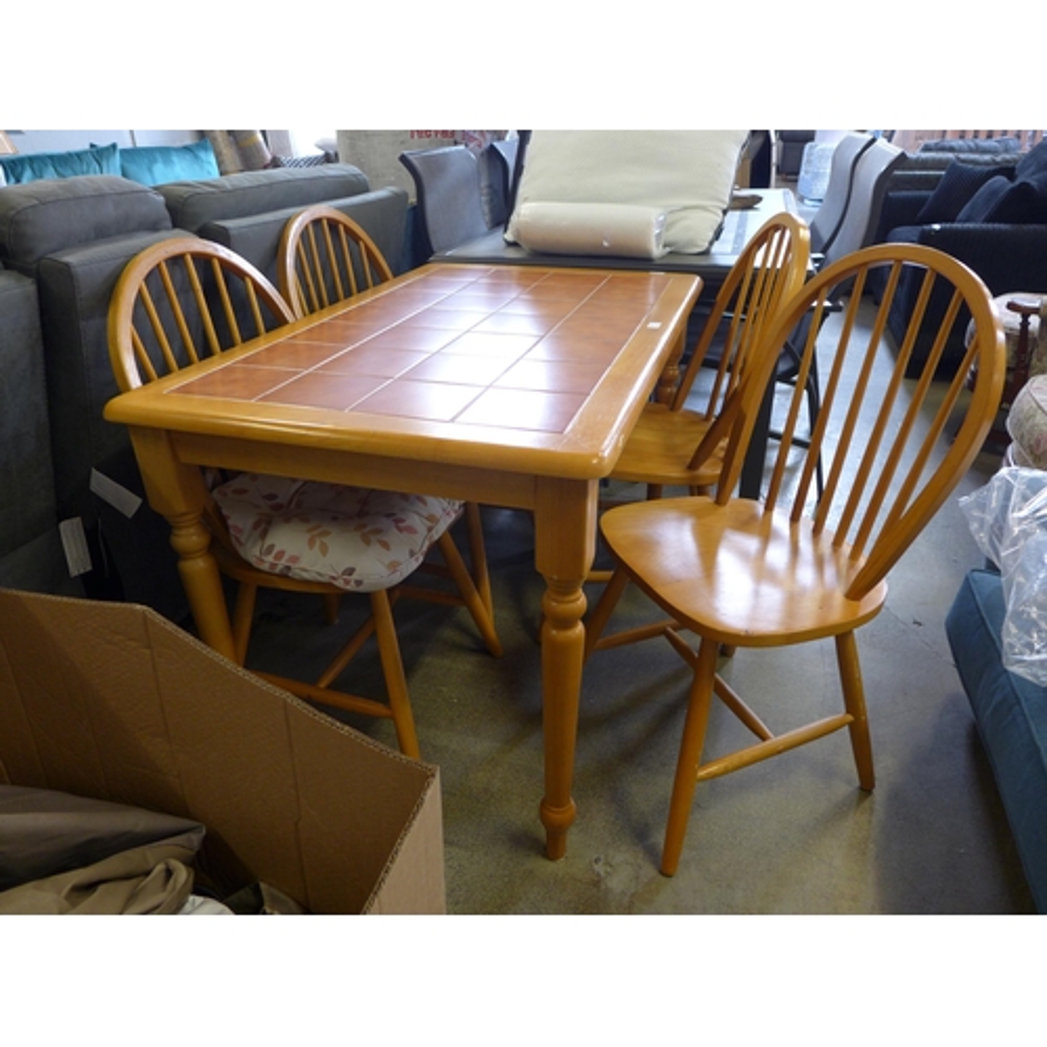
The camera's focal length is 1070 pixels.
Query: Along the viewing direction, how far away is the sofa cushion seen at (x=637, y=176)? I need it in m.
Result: Around 2.576m.
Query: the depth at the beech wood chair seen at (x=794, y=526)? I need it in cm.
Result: Around 189.9cm.
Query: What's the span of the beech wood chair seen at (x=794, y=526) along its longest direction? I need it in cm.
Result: Around 112.2cm.
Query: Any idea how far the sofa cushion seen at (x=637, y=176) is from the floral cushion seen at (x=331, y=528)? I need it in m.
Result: Around 1.293m.
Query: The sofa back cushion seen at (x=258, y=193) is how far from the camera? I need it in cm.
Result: Around 225.2cm.
